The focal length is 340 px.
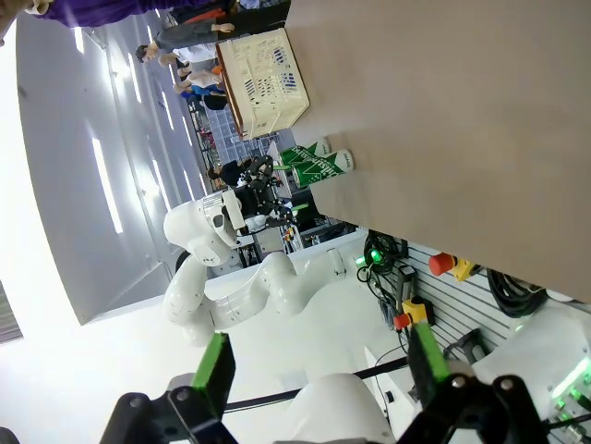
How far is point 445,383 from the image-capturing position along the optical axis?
0.089 metres

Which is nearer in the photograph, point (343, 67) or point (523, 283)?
point (523, 283)

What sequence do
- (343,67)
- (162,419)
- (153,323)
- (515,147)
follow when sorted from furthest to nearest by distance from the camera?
(153,323) > (343,67) > (515,147) > (162,419)

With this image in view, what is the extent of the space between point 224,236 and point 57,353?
1770 mm

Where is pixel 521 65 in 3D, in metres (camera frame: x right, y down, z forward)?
(0.206, -0.146, 0.217)

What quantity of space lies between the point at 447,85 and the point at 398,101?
138 millimetres

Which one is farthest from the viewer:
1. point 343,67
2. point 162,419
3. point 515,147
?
point 343,67

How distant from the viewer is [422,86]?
1.275 ft

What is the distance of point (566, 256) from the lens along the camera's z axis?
9.20 inches

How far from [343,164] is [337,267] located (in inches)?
15.94

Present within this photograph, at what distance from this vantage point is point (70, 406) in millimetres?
1661

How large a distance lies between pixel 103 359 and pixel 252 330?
91.4 cm

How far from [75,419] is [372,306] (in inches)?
79.80

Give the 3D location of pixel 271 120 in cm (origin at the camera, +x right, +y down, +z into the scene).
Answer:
(-4.2, -29.7, 86.6)

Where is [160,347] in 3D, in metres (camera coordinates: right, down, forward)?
(-0.662, 0.602, 1.606)

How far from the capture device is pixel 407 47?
38.0 cm

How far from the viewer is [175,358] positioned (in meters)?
1.606

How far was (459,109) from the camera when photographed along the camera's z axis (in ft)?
1.100

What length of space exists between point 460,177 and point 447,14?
0.199m

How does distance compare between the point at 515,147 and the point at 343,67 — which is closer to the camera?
the point at 515,147

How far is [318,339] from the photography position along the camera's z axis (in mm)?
1588

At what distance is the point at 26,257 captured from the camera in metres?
1.720

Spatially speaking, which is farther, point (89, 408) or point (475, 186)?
point (89, 408)
